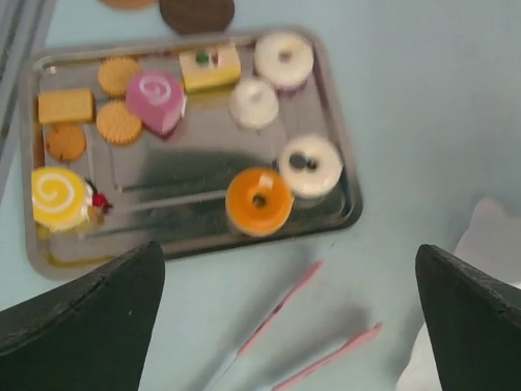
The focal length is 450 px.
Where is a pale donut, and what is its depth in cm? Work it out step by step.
Location: (254, 106)
Edge pixels: (254, 79), (254, 129)
Size in pixels = 129 − 79 = 50 px
True size ≈ 5.7 cm
Depth = focal length × true size ÷ size in pixels = 450 × 5.7 ÷ 50 = 51.3 cm
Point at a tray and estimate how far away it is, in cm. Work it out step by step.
Location: (162, 178)
Edge pixels: (22, 170), (342, 113)
Size in pixels = √((342 − 22)² + (170 − 113)²) = 325 px
True size ≈ 35.5 cm
Depth = focal length × true size ÷ size in pixels = 450 × 35.5 ÷ 325 = 49.2 cm
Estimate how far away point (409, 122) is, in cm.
54.5
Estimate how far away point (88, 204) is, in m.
0.442
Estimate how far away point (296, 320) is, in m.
0.463
